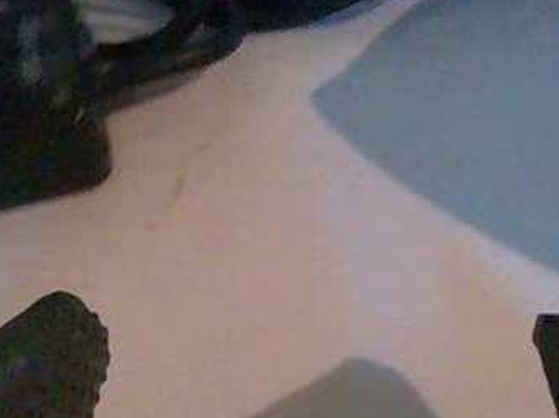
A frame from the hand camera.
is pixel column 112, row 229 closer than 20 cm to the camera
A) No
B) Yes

B

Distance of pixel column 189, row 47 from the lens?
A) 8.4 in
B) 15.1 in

A

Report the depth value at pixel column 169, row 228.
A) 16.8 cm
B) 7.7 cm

A

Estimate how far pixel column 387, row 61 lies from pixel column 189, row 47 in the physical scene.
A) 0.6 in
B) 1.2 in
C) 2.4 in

C

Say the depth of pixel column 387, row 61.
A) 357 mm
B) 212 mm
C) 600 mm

B

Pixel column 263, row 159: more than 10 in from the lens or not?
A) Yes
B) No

B

